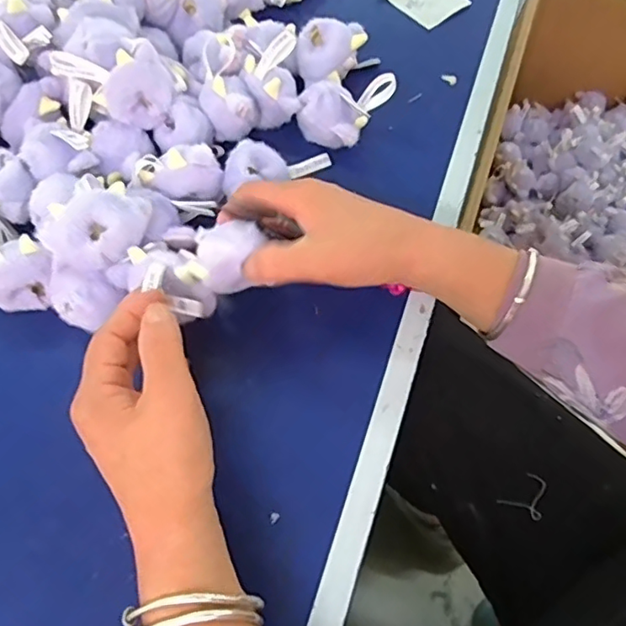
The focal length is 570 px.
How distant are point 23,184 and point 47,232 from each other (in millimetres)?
77

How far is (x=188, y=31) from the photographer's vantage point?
0.54m

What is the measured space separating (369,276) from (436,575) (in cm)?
62.1

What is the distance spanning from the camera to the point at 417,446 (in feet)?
1.52

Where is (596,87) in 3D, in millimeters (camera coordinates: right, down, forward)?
(554, -441, 1085)

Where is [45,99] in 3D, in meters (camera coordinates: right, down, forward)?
(-0.223, -0.179, 0.477)

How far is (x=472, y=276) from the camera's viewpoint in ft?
1.19

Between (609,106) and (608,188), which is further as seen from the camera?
(609,106)

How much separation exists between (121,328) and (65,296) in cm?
8.8

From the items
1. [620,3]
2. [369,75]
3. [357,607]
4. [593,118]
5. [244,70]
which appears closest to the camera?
[244,70]

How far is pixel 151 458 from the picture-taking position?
28.9 centimetres

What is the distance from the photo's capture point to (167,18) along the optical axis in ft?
1.73

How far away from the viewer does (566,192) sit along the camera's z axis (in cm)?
95.6

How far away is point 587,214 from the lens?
0.95 meters

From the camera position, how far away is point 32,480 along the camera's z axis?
0.37 meters

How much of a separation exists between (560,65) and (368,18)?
70.2 cm

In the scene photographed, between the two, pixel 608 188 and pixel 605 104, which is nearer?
pixel 608 188

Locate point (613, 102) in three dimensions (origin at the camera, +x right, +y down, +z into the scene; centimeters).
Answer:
(58.9, -41.3, 108.5)

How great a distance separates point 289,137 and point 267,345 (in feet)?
0.65

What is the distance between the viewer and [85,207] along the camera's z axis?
38.1 centimetres

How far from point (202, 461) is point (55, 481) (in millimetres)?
127

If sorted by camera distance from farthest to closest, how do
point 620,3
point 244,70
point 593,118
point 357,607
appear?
point 593,118
point 620,3
point 357,607
point 244,70

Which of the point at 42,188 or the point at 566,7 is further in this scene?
the point at 566,7
